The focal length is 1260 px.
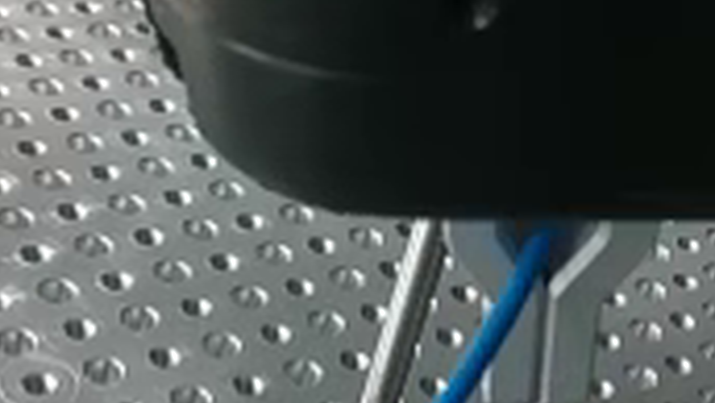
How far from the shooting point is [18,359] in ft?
0.91

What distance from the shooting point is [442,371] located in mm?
302

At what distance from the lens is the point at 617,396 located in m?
0.31

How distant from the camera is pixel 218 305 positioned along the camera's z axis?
1.003 feet

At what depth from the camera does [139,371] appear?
0.28m

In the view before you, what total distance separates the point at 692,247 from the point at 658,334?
0.05 meters

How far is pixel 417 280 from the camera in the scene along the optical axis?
9.54 inches

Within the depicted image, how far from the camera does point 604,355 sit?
1.055ft

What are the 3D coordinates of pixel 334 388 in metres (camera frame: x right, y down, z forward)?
(-0.005, 0.043, 0.290)

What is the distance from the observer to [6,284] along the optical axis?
0.30m

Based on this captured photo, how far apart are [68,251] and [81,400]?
0.05 metres

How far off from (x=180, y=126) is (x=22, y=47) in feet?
0.18

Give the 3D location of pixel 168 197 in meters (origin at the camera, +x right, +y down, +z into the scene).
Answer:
(-0.050, -0.001, 0.340)

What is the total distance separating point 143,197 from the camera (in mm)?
335

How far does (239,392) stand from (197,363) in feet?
0.04

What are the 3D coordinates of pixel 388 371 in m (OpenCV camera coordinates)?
(0.006, 0.035, 0.256)
